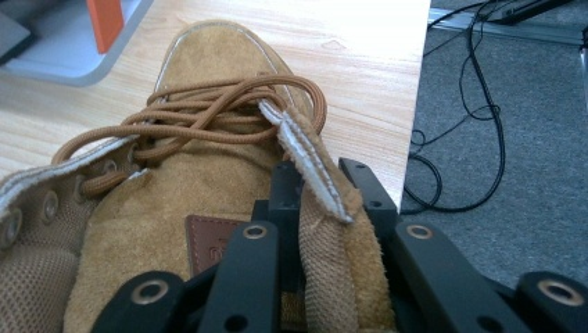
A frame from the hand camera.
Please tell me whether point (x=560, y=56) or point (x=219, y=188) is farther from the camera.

point (x=560, y=56)

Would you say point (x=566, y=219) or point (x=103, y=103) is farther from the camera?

point (x=566, y=219)

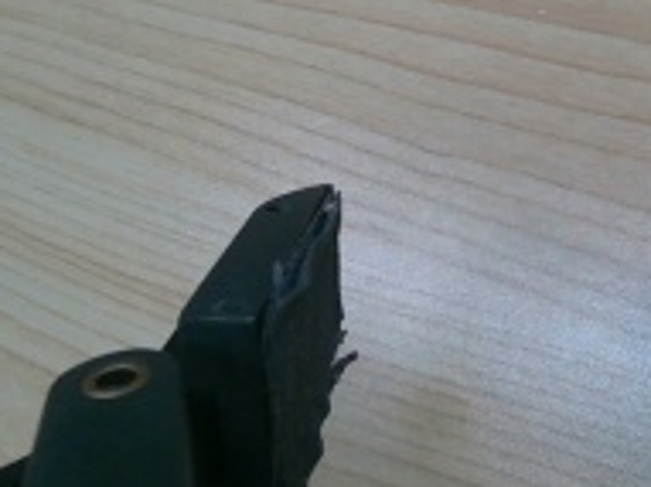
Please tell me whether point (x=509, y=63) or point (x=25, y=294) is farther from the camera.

point (x=25, y=294)

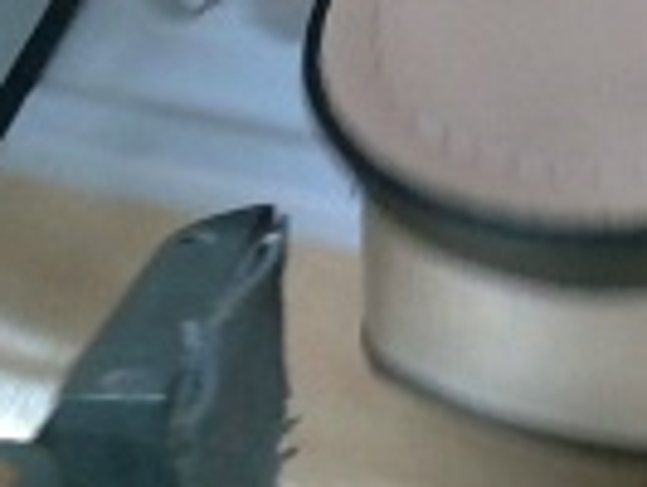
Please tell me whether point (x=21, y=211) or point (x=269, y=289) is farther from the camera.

point (x=21, y=211)

